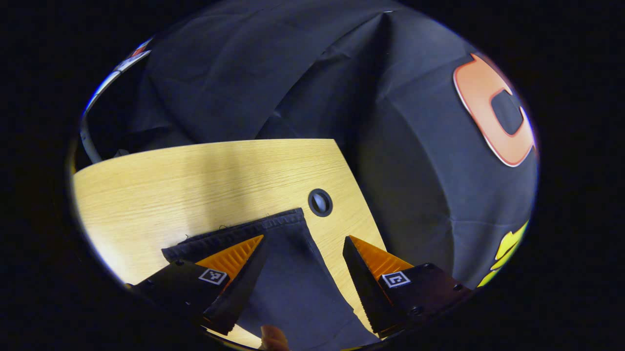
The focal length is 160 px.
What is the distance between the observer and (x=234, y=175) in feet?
0.686

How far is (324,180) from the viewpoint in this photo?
0.318m

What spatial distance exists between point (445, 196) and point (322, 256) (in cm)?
27.6

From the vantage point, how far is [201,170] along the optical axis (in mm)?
180

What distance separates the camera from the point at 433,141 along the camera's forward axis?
0.232m

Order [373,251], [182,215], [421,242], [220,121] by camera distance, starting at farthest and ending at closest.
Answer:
1. [220,121]
2. [421,242]
3. [182,215]
4. [373,251]

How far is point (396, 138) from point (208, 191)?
36.2 cm

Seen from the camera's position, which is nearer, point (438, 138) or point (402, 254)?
point (438, 138)

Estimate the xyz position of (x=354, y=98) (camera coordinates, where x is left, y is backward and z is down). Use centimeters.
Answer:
(-11.2, -34.1, -23.4)

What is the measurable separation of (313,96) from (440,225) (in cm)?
53.3

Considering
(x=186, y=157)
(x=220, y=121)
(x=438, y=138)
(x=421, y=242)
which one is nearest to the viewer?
(x=186, y=157)

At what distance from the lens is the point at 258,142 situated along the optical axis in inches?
10.23

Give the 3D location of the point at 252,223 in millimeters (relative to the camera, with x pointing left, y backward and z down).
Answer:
(77, -187, 65)

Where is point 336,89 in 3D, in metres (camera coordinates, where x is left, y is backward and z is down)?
(-0.071, -0.371, -0.286)

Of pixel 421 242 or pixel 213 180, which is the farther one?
pixel 421 242

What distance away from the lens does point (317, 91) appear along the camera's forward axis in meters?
0.414

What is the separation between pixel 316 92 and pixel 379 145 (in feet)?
0.893

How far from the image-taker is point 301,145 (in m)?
0.326

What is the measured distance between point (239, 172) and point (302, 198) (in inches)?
4.45

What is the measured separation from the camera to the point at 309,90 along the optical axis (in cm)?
42.4

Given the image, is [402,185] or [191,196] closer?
[191,196]

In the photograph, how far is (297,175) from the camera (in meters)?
0.281

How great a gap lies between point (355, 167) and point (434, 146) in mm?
206
